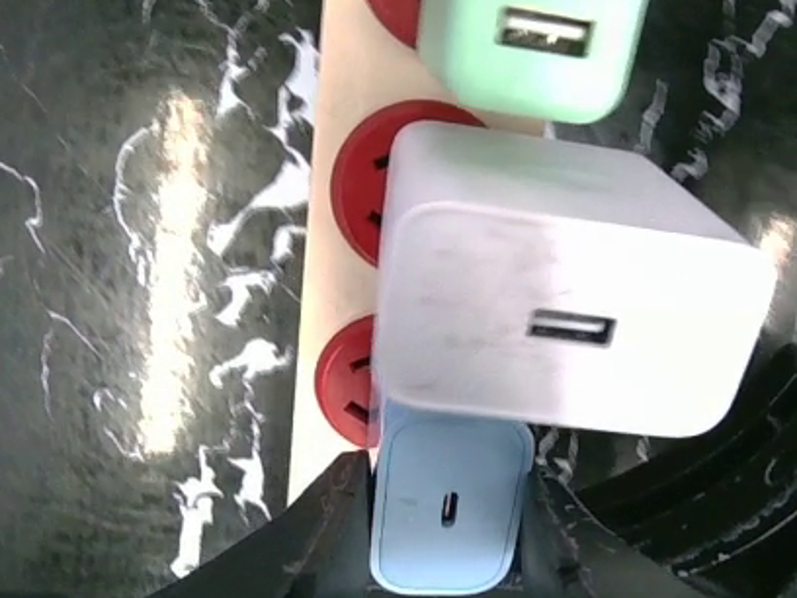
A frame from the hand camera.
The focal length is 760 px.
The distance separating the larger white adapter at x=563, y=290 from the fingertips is 0.057 metres.
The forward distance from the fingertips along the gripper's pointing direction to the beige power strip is 0.064 metres.
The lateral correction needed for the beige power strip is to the left.
